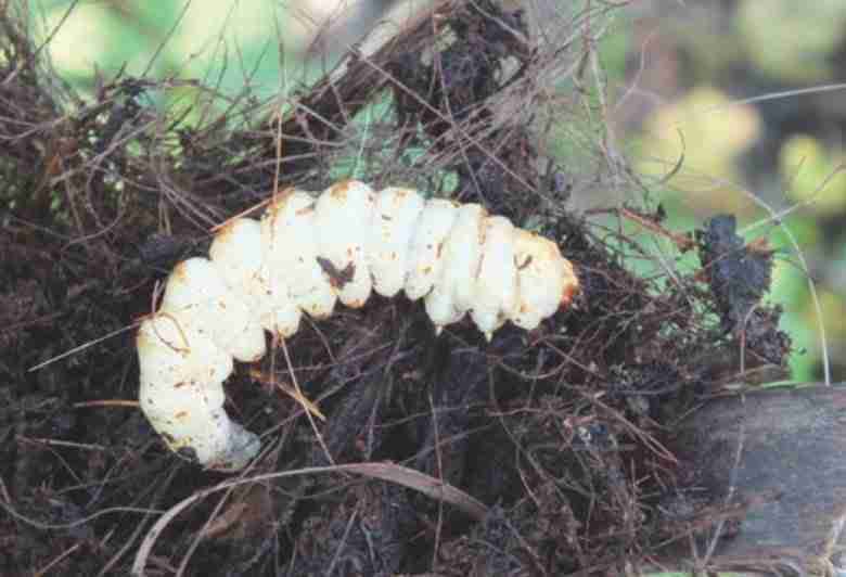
- Give the depth of point (x=48, y=197) relative to the camera. No need to be exact.
- 17cm.
- Give me the depth of the larva body located at (x=319, y=279). No need to be exact.
- 16cm.
- Kindly provide the distance between the larva body located at (x=319, y=279) and point (x=633, y=410). No need to be exact.
- 3cm.
- Give me the range from the camera to point (x=603, y=418). No need to be exact.
- 16cm.
- Can you tell how far point (x=74, y=141) is from the camera? No need to be exact.
- 17cm.
- How far is point (x=633, y=410) from where the picture was taken? No need to be exact.
- 16cm.
- distance point (x=48, y=197) and point (x=603, y=418)
No need to be exact.
- 6cm.
